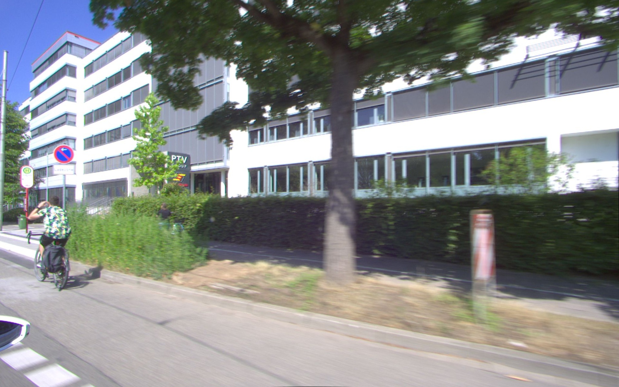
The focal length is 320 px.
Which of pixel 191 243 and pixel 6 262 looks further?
pixel 6 262

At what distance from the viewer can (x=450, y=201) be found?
293 inches

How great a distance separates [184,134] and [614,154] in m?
27.3

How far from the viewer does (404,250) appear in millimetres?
8080

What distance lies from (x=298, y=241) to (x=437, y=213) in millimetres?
4505

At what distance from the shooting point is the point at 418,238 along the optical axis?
7.67 m

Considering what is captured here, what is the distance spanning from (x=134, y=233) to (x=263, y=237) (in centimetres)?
411

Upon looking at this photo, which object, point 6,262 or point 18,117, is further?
point 18,117

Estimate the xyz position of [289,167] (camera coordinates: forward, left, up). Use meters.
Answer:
(22.15, 1.39, 2.18)

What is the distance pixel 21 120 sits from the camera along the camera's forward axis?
28.8m

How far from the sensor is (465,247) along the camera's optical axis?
283 inches

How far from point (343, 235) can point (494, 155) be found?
50.2 ft

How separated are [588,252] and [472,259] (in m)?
2.06

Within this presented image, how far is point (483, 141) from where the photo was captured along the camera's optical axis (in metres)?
14.1

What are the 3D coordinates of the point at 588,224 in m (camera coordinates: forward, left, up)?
(5.95, -5.23, -0.45)

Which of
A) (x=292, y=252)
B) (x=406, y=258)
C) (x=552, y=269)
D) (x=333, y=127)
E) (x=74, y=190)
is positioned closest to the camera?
(x=333, y=127)

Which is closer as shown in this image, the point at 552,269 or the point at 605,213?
the point at 605,213

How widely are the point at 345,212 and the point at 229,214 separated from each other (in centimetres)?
793

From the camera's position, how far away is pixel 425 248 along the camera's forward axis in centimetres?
786

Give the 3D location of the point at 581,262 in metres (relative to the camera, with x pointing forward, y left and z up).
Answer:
(6.07, -5.20, -1.17)

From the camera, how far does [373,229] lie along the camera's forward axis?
8.58 m

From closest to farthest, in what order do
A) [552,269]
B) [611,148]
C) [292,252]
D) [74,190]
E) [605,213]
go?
[605,213], [552,269], [292,252], [611,148], [74,190]

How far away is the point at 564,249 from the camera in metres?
6.15
